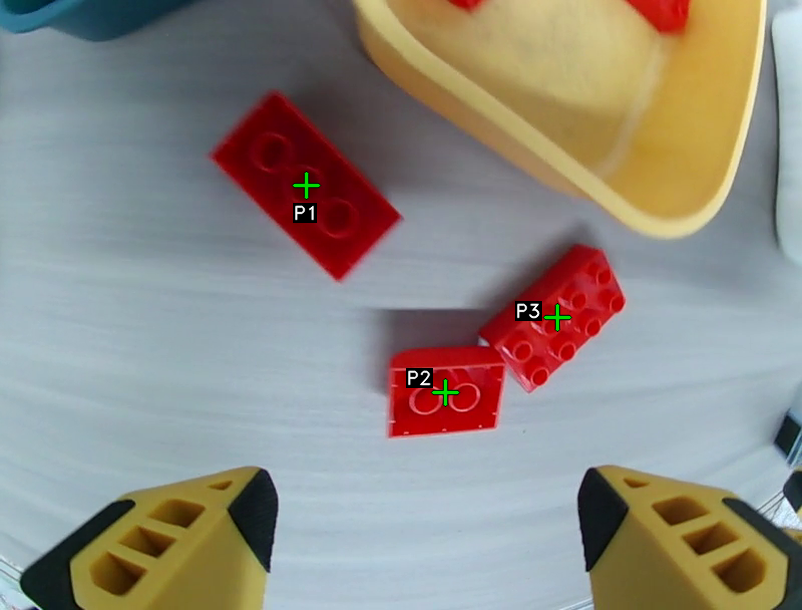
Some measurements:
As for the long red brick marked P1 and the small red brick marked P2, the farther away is the small red brick.
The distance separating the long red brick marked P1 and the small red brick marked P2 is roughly 0.093 metres.
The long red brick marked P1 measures 0.031 metres across.
